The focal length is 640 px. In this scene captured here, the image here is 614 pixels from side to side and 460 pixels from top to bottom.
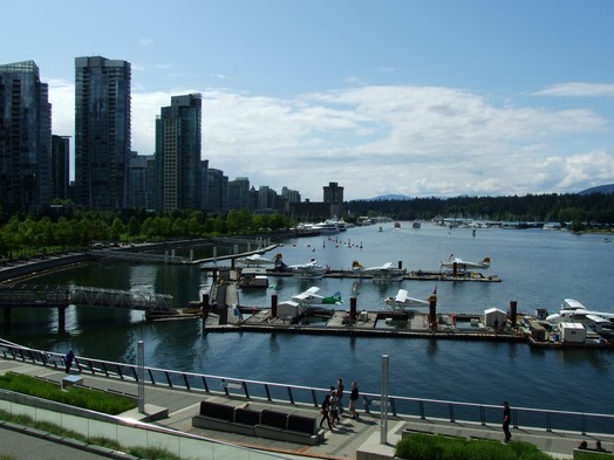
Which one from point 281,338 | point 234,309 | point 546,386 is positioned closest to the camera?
point 546,386

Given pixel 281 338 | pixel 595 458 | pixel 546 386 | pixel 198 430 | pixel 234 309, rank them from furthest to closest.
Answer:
pixel 234 309 > pixel 281 338 > pixel 546 386 > pixel 198 430 > pixel 595 458

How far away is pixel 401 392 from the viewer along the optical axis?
32.1m

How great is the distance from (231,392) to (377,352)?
1752 centimetres

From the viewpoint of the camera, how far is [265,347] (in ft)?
144

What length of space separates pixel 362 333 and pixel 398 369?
10246 mm

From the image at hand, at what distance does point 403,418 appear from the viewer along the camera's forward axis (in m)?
22.0

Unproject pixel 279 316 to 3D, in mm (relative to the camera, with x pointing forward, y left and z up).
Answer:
(52382, 2232, -7083)

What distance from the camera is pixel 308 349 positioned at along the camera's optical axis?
43017 millimetres

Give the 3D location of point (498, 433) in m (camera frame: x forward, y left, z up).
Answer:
(20.17, -6.10, -6.50)

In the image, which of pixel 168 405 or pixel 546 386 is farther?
pixel 546 386

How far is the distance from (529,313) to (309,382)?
98.1 ft

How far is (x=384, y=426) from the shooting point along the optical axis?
17974 mm

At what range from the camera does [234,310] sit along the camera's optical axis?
2141 inches

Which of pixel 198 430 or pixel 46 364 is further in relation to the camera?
pixel 46 364

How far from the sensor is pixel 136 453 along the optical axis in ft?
46.3

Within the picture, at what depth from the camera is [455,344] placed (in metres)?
44.1

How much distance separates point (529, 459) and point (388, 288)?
62220 mm

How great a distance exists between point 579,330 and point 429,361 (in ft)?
38.5

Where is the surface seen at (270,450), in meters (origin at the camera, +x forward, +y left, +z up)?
(17.96, 1.03, -6.18)

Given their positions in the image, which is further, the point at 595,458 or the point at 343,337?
the point at 343,337

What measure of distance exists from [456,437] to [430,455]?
85.6 inches

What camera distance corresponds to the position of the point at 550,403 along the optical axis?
30.5 meters
